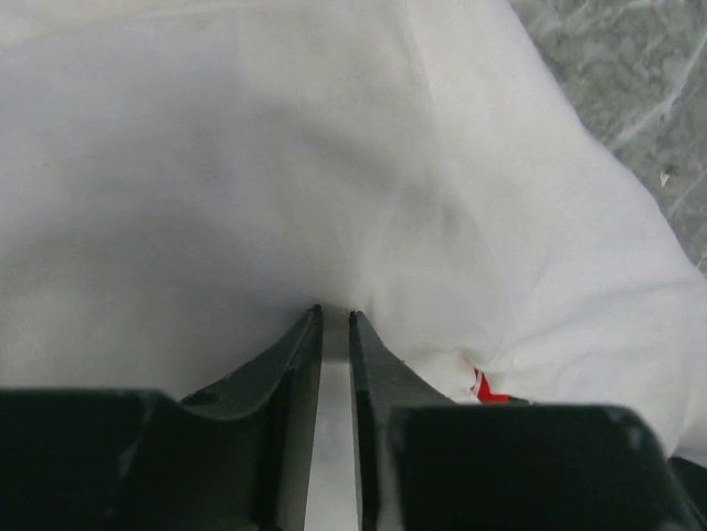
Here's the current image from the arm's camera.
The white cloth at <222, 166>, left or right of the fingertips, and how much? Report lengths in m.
left 0.031

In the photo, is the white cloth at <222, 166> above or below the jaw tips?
Above

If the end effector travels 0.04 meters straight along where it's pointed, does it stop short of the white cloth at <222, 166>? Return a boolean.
False

